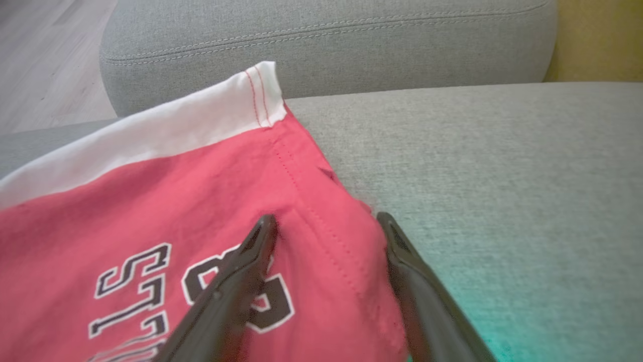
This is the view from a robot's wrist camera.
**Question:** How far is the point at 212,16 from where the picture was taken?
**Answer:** approx. 244mm

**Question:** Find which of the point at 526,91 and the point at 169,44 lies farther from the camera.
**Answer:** the point at 169,44

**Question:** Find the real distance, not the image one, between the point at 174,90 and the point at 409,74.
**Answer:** approx. 263mm

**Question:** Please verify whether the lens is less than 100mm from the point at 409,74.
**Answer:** nope

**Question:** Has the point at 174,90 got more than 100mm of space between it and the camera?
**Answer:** yep

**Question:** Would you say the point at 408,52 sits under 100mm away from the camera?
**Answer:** nope

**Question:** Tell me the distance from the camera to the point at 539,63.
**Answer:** approx. 264mm

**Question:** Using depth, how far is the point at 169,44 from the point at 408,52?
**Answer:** approx. 249mm

